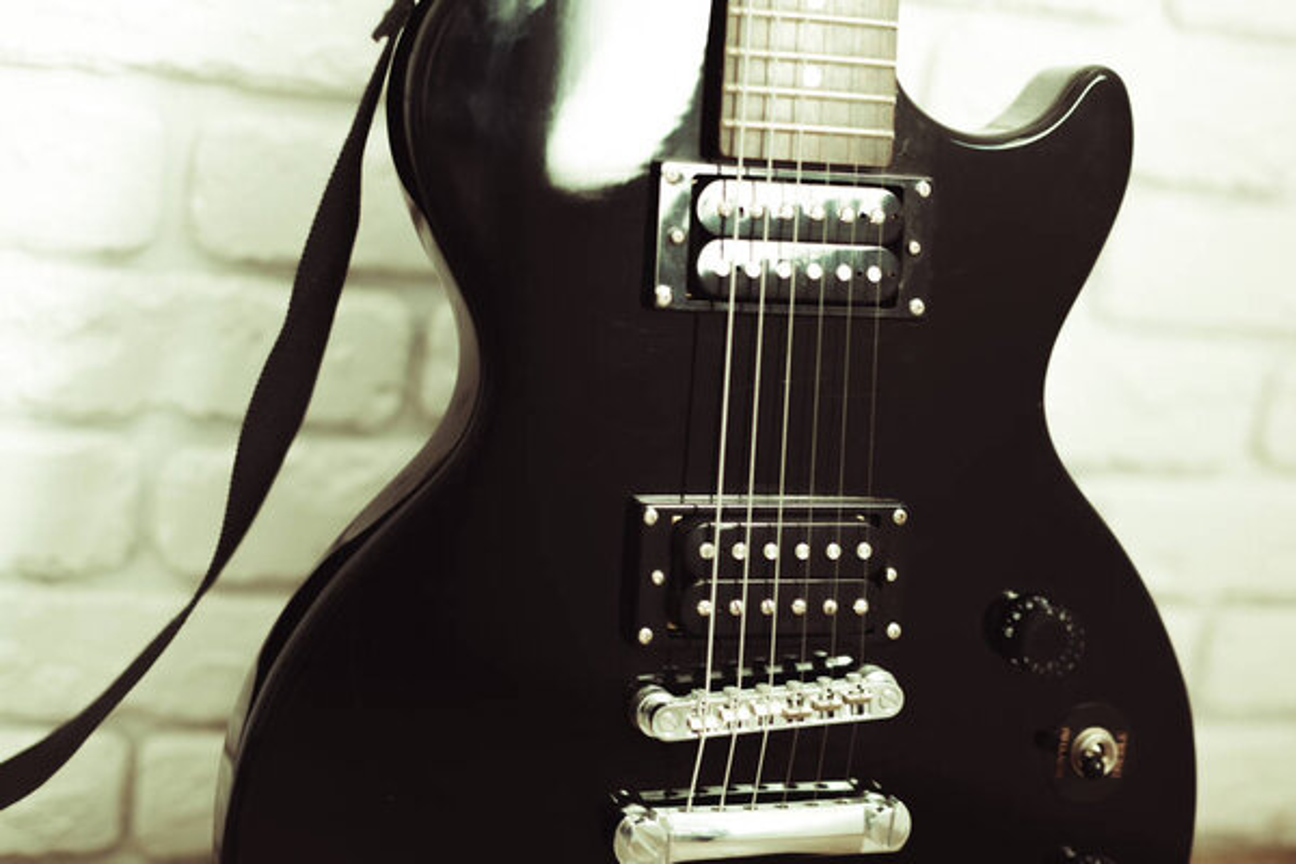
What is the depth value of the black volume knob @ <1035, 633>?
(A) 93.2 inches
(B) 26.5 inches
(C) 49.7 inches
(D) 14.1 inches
B
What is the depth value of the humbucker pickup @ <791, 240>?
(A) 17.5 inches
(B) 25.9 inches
B
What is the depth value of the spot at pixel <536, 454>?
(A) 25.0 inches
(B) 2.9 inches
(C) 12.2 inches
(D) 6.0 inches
A
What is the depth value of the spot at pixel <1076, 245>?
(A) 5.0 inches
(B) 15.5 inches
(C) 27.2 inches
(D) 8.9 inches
C
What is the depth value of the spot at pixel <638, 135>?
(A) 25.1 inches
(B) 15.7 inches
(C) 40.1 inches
A
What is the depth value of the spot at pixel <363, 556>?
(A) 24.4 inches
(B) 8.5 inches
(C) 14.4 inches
A
